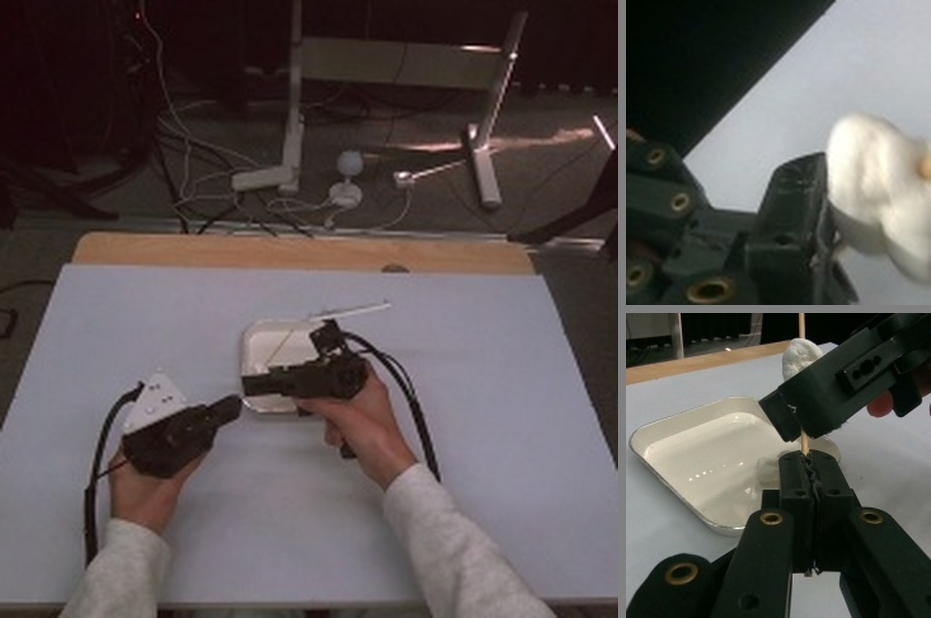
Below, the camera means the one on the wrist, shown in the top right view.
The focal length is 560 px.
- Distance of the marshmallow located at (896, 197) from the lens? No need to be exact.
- 0.10 meters.
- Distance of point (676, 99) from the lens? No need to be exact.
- 0.82 meters.
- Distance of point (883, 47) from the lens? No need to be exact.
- 0.35 meters.
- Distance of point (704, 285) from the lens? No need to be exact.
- 0.07 meters.
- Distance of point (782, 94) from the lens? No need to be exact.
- 0.41 meters.
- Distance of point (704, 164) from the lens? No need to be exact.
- 0.44 meters.
